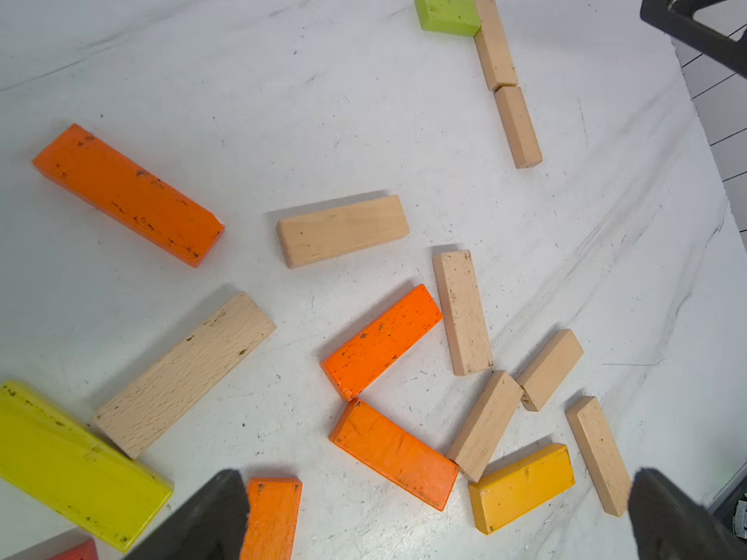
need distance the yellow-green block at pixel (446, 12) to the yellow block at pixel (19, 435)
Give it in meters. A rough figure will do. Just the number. 0.40
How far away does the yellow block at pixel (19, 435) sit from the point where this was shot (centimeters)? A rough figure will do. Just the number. 18
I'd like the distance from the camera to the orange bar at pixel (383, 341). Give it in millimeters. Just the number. 272
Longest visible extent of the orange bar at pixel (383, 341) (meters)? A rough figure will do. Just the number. 0.09
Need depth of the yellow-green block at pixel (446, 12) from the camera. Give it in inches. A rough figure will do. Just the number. 14
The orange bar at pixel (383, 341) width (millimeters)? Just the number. 29
